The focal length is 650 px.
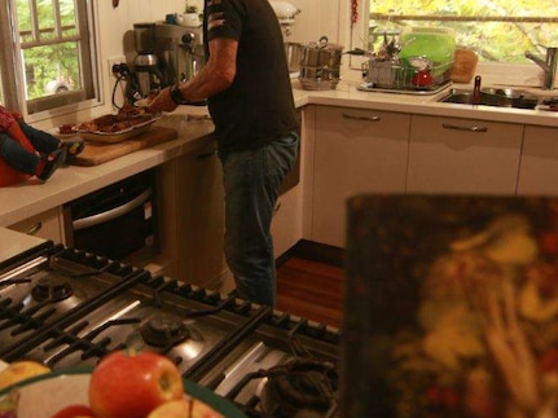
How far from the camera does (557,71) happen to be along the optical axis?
10.8ft

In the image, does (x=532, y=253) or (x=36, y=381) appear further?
(x=36, y=381)

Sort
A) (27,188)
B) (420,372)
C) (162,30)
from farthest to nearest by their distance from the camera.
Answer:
(162,30) > (27,188) > (420,372)

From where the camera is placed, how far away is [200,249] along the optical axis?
104 inches

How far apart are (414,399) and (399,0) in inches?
134

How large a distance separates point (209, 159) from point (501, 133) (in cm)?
122

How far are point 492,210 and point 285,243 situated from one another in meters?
2.79

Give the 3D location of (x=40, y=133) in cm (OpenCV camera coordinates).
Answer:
(-74, -23, 195)

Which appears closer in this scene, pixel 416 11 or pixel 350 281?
pixel 350 281

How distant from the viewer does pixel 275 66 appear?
2.27 m

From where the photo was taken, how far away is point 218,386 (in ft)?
3.17

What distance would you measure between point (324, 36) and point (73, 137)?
1818 millimetres

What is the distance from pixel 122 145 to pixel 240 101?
1.41 ft

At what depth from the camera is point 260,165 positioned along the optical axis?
2.31 metres

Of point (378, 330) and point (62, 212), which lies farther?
point (62, 212)

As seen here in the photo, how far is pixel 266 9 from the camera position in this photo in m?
2.20

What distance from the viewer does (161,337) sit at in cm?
104

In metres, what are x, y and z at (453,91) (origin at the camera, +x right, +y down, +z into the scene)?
(0.83, -0.57, 3.27)

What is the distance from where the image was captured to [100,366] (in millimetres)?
628

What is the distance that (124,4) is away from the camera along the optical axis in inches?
111

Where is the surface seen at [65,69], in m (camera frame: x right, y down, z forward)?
(-0.90, -0.59, 2.66)

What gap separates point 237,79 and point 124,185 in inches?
20.7

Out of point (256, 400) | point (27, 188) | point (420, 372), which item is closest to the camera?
point (420, 372)
